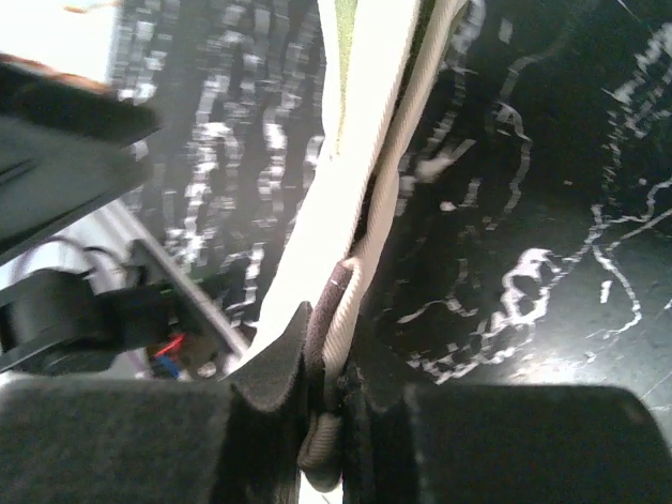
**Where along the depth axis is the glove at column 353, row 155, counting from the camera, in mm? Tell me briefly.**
The range from the camera to the glove at column 353, row 155 is 109 mm.

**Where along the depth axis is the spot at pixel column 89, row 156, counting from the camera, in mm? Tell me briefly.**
The range from the camera to the spot at pixel column 89, row 156 is 150 mm.

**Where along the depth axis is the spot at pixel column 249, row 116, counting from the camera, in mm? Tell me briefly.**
The range from the camera to the spot at pixel column 249, row 116 is 353 mm.

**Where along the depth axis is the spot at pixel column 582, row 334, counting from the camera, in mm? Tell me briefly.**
The range from the camera to the spot at pixel column 582, row 334 is 204 mm.

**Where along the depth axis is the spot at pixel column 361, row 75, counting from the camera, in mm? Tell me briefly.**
The range from the camera to the spot at pixel column 361, row 75 is 110 mm.

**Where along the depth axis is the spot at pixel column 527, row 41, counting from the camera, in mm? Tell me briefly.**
The range from the camera to the spot at pixel column 527, row 41 is 211 mm.

